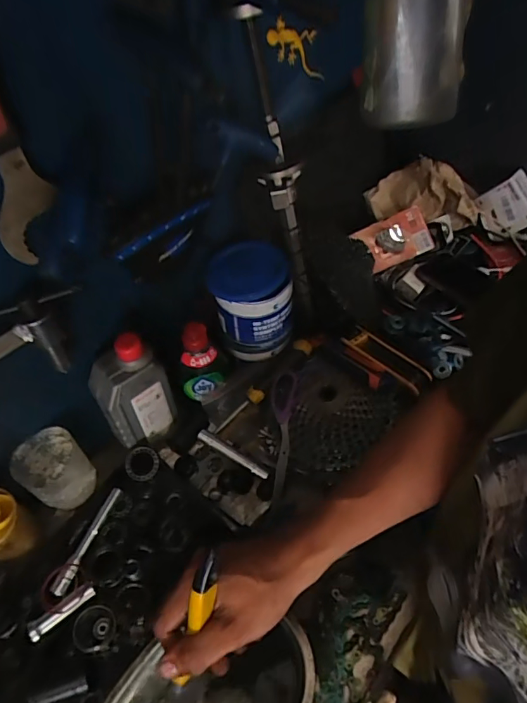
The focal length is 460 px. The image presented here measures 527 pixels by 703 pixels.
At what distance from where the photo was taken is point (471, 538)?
0.34 m

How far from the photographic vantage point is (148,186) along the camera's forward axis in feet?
1.56

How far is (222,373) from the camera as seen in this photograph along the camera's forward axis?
24.29 inches

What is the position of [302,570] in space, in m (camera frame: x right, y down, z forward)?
(0.031, 0.176, 0.372)

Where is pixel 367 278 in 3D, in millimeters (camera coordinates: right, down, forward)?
(143, -100, 636)

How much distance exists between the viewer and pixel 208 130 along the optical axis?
1.496 ft

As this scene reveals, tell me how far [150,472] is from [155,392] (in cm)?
10.9

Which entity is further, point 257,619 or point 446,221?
point 446,221

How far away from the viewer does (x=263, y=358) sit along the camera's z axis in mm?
641

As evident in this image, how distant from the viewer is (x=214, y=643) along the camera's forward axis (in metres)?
0.34

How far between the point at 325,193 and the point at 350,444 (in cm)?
40.0

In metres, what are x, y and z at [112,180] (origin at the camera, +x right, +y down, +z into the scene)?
(-0.152, -0.172, 0.466)

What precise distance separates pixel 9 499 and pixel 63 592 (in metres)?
0.12

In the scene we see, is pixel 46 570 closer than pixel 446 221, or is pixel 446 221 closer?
pixel 46 570

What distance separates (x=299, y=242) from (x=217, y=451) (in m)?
0.30

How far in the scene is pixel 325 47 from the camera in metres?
0.60

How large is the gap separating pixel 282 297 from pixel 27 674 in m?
0.48

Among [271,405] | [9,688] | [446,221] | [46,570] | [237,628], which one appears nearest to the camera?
[237,628]

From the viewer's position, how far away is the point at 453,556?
378mm

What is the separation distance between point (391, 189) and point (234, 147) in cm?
35.8

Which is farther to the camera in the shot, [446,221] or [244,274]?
[446,221]

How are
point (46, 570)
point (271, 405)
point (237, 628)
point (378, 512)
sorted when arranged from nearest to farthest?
1. point (237, 628)
2. point (378, 512)
3. point (46, 570)
4. point (271, 405)

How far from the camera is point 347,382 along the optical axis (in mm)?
591
